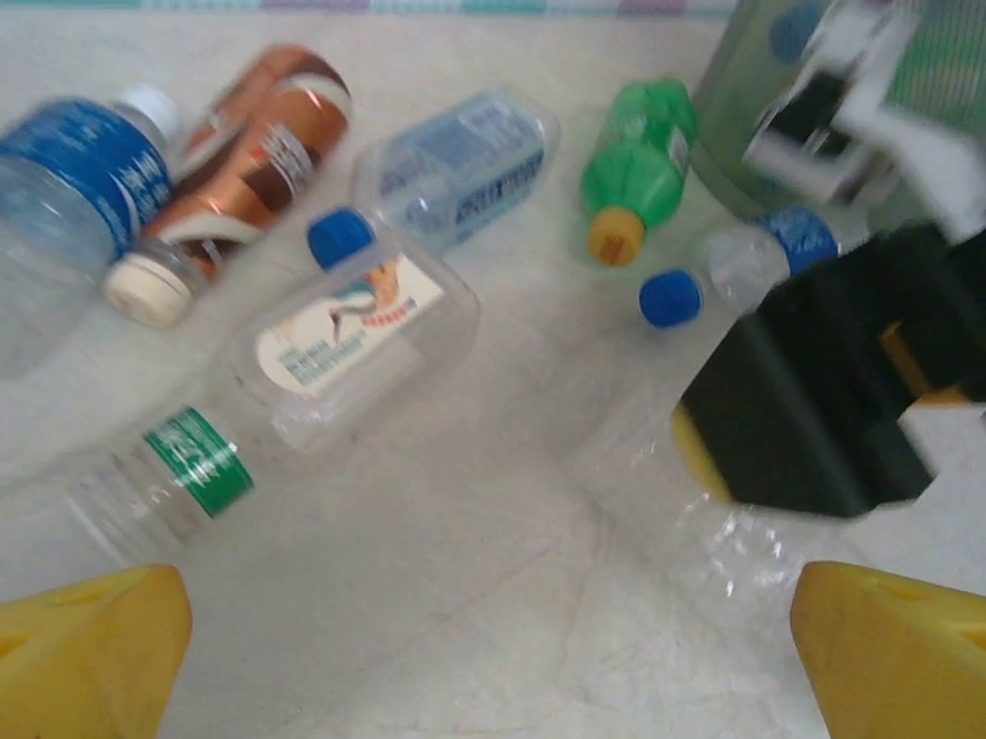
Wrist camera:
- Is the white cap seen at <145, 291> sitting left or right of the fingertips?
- To reach the white cap seen at <145, 291>, the hand has to go left.
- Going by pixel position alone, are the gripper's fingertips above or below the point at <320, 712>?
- In the photo, the gripper's fingertips are above the point at <320, 712>.
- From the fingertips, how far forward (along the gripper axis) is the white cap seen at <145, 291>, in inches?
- The along-axis distance from the fingertips to the white cap seen at <145, 291> works out to 7.0 inches.
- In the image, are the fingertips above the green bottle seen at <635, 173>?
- No.
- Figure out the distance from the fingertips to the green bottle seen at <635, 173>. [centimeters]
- The distance from the fingertips to the green bottle seen at <635, 173> is 30.1 centimeters.
